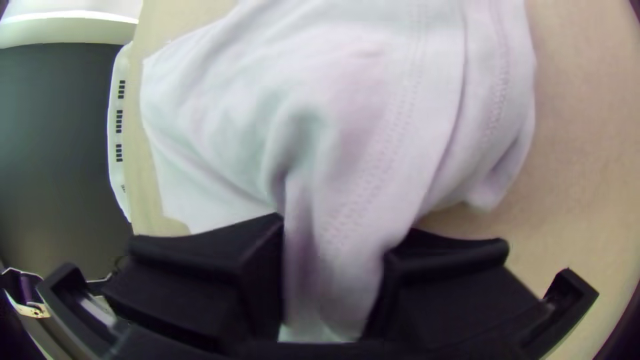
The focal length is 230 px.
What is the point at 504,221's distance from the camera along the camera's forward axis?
0.082 meters

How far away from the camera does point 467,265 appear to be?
3.9 cm

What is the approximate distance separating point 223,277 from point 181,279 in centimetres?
1.2

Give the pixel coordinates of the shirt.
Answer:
[321, 100]

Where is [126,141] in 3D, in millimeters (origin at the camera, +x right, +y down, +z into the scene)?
(-482, -28, 415)

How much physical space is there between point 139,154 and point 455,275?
489mm

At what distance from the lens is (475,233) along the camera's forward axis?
90mm

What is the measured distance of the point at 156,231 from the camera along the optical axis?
333 mm

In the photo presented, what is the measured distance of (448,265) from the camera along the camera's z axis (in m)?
0.039

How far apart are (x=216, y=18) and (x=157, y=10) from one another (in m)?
0.281

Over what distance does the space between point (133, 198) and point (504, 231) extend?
654 millimetres

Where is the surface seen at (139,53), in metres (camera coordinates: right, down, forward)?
(-0.394, -0.215, 0.344)

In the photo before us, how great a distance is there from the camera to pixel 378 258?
0.202ft

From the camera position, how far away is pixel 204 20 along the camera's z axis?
0.636ft

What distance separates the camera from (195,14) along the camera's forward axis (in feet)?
0.672
